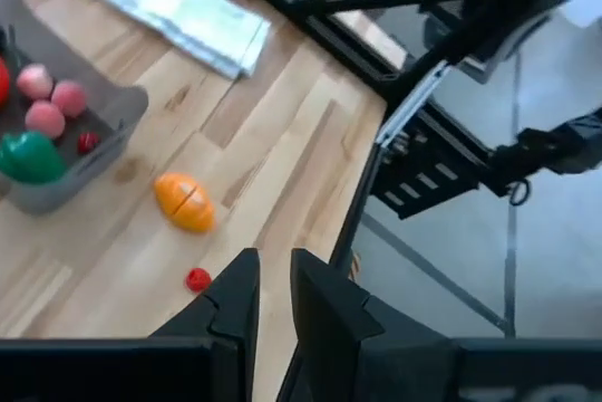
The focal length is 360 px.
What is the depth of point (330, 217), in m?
0.477
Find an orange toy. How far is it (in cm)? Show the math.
Position in the image: (186, 206)
Edge pixels: (159, 177), (210, 228)
Apparent size = √((210 - 159)² + (228 - 177)²) = 72 px
True size ≈ 7.5 cm
Depth = focal length × true size / apparent size = 360 × 7.5 / 72 = 37.5 cm
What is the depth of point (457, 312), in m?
1.816
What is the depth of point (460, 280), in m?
1.917
